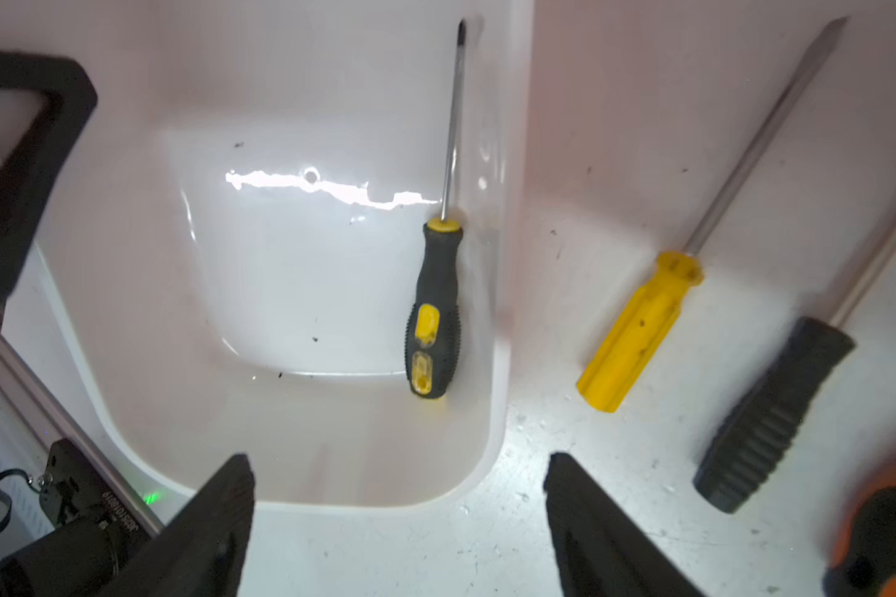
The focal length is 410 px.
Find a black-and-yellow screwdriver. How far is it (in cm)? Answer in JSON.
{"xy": [433, 324], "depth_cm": 18.6}
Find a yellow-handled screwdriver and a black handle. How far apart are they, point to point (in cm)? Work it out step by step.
Yellow-handled screwdriver: pixel (646, 319), depth ~ 16.2 cm
Black handle: pixel (761, 427), depth ~ 14.7 cm
Offset across the image ~ 4.7 cm
Depth offset = 16.2 - 14.7 = 1.5 cm
Distance = sqrt(offset across the image**2 + depth offset**2) = sqrt(4.7**2 + 1.5**2) = 4.9 cm
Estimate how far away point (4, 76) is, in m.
0.128
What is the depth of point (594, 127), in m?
0.181
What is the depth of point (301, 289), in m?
0.210
